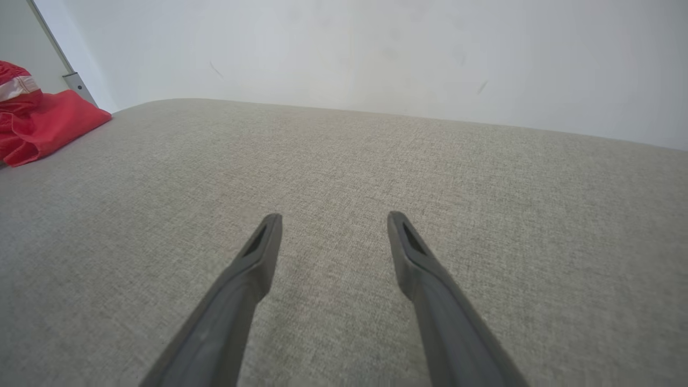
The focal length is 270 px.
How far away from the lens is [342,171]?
18.9 cm

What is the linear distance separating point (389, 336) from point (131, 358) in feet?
0.334

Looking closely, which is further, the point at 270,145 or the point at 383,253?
the point at 270,145

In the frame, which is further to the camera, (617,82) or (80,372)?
(617,82)

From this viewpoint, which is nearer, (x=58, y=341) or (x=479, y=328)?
(x=479, y=328)

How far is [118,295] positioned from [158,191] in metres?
0.086

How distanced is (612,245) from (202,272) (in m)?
0.195

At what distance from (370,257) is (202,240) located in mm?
93

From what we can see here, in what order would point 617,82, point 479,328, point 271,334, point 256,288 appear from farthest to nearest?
1. point 617,82
2. point 271,334
3. point 256,288
4. point 479,328

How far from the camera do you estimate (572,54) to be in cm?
31.3

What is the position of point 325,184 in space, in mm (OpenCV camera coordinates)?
(-13, -21, 177)

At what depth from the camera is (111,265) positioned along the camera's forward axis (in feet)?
0.447

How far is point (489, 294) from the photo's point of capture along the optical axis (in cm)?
10.7

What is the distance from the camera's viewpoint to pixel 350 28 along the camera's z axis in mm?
420

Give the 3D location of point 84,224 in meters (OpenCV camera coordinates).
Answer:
(-0.166, 0.006, 0.162)

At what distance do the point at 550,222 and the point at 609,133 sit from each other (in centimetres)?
33.7

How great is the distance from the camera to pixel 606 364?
0.083 metres

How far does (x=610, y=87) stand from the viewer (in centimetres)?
31.0

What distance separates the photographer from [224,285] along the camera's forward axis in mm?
75

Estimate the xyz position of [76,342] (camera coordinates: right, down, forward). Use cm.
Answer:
(-11.6, 5.5, 10.8)

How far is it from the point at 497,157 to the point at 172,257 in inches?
8.58

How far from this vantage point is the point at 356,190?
17.0 cm

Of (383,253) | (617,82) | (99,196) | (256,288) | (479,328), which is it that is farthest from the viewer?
(617,82)
